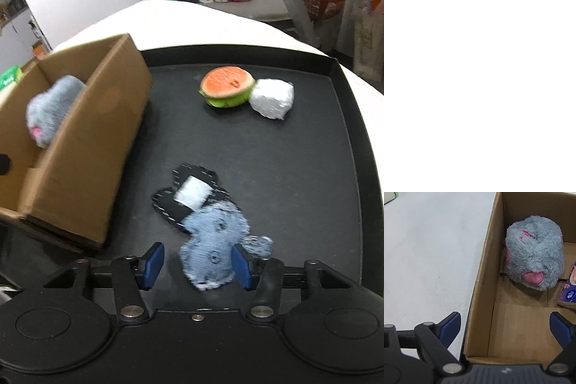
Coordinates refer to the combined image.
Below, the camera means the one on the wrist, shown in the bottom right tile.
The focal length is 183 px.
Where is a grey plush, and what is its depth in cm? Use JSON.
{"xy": [535, 254], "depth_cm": 19.7}
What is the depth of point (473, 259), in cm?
29.1
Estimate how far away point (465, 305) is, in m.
0.25
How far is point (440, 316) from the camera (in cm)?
24.7
